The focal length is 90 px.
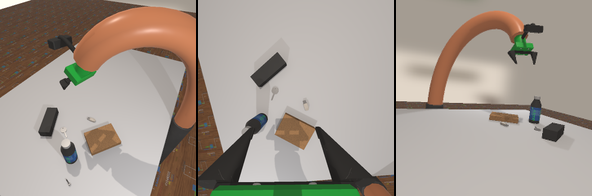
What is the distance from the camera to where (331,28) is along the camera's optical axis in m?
0.351

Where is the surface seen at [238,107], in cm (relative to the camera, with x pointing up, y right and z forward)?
(-4.5, -25.5, 36.7)

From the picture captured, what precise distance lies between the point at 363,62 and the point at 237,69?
0.485 m

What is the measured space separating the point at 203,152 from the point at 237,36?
1561 millimetres

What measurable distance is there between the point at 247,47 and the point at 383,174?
74.0 centimetres

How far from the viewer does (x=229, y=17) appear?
33.4 cm

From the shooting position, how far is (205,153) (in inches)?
41.21

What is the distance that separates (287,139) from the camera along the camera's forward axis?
1.189 feet

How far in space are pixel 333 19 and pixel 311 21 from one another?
0.244ft

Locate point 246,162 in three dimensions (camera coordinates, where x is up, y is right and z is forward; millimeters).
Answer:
(-296, -233, 391)

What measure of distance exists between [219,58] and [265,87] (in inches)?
9.23

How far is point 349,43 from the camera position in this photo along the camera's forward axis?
14.09 inches

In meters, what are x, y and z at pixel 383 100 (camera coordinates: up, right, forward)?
(-0.009, 0.312, 0.380)

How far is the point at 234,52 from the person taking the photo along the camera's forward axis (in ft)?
1.135

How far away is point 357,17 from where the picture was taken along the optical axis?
0.351m

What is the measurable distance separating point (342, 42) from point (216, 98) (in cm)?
55.5

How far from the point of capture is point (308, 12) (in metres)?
0.343

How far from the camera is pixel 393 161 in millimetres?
403
